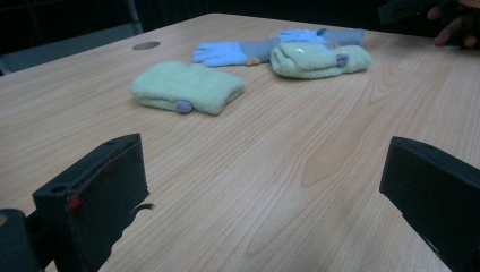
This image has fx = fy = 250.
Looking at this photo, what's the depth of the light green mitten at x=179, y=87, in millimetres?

From where the picture was taken, the light green mitten at x=179, y=87 is about 252 millimetres away.

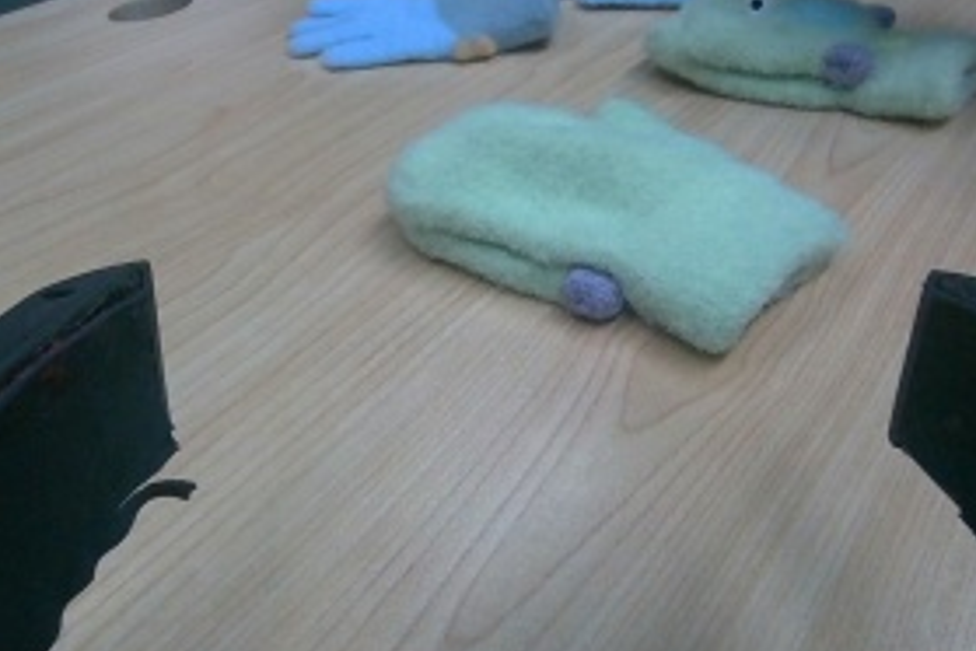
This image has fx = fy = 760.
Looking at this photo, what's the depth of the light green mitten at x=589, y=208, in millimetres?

From where the picture was taken, the light green mitten at x=589, y=208 is about 200 millimetres away.

